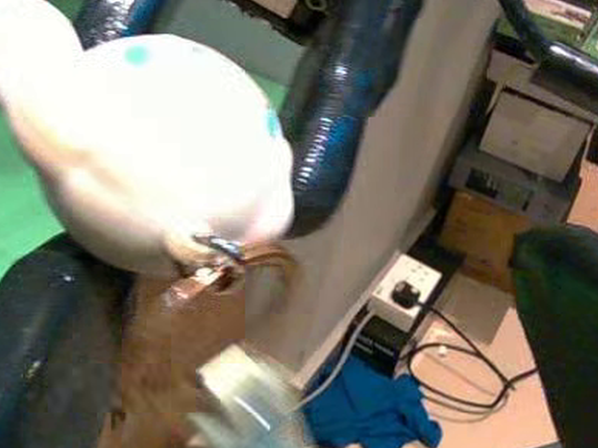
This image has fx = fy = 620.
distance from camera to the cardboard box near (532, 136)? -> approximately 114.4 cm
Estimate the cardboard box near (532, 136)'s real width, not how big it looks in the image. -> approximately 17.0 cm
